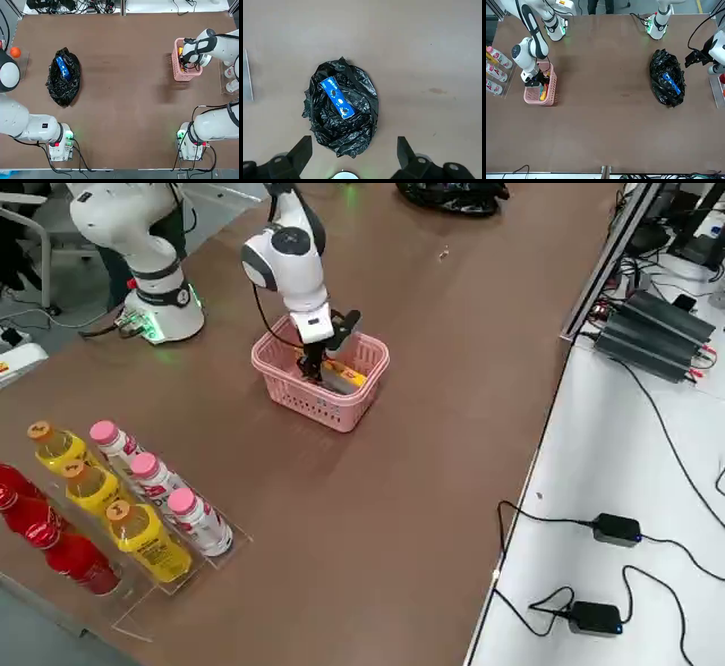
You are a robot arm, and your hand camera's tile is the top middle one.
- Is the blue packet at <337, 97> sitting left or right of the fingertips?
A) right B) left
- B) left
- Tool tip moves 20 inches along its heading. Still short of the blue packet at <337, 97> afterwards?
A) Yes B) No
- B) No
